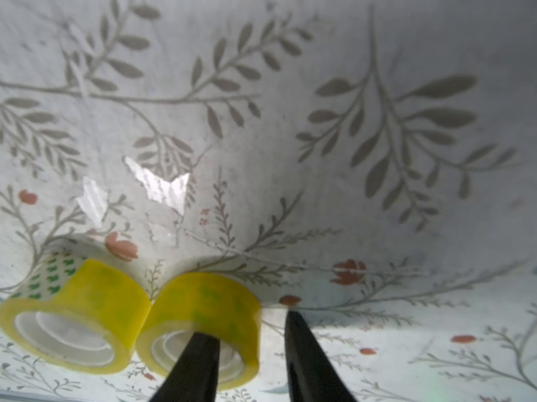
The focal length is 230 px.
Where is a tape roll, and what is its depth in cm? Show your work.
Pixel: (205, 303)
Edges: (148, 315), (258, 342)
Size in the image = sqrt((258 - 148)^2 + (342 - 315)^2) = 113 px
True size ≈ 4.1 cm
Distance = focal length * true size / size in the image = 230 * 4.1 / 113 = 8.3 cm
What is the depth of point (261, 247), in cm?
7.7
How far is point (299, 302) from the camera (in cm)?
8.9
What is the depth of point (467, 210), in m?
0.063
